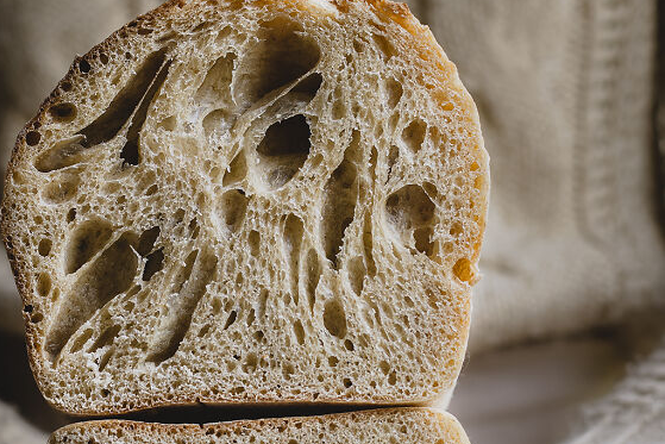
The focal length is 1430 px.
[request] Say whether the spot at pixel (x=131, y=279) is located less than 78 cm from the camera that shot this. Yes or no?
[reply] Yes
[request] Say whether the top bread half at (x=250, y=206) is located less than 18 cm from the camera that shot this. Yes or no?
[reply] No
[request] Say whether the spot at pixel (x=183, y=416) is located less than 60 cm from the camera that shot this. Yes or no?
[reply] Yes
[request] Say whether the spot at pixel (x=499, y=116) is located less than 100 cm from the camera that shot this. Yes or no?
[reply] Yes
